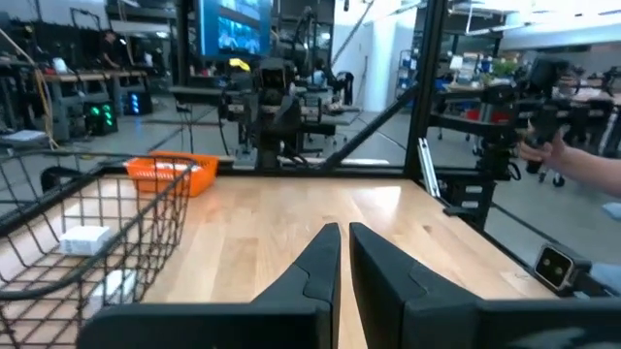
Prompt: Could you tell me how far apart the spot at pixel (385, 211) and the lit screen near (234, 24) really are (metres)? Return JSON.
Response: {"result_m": 1.154}

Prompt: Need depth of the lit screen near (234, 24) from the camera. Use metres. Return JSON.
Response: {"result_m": 1.349}

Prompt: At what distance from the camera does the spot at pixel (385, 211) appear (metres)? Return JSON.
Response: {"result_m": 0.587}

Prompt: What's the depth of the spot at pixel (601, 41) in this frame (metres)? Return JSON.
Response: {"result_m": 3.844}

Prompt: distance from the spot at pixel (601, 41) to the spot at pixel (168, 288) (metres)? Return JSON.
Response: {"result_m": 5.412}

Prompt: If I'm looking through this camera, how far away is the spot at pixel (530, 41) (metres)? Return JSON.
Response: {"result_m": 4.292}

